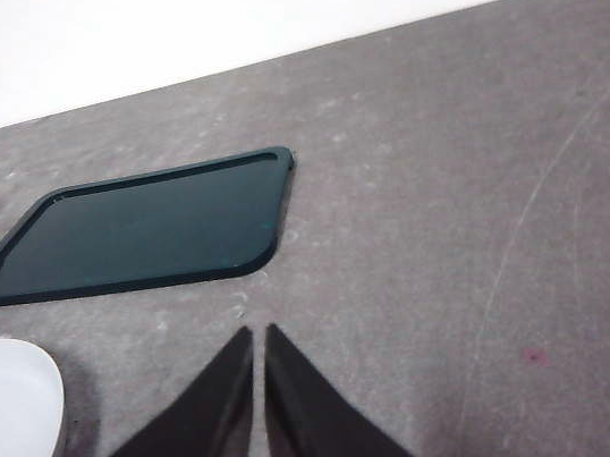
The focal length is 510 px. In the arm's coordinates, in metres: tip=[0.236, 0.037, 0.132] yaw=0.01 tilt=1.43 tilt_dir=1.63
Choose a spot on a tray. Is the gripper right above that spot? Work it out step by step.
Tray: pixel (200, 221)
Spot straight below the gripper: below the image
Offset right in the image ≈ -0.080 m
Offset up in the image ≈ 0.252 m
Image right, in the arm's axes = (cos(yaw), sin(yaw)) = (cos(0.01), sin(0.01)) = (1.000, 0.010)
Image up, in the arm's axes = (-sin(yaw), cos(yaw)) = (-0.010, 1.000)
Move = offset right · image right + offset up · image up = -0.080 · (1.000, 0.010) + 0.252 · (-0.010, 1.000) = (-0.083, 0.251) m
New position = tip + move = (0.236, 0.037) + (-0.083, 0.251) = (0.153, 0.288) m
Distance to move = √((-0.083)² + 0.251²) = 0.264 m
Lined up (within 0.02 m)? 0.264 ≥ 0.02, so no
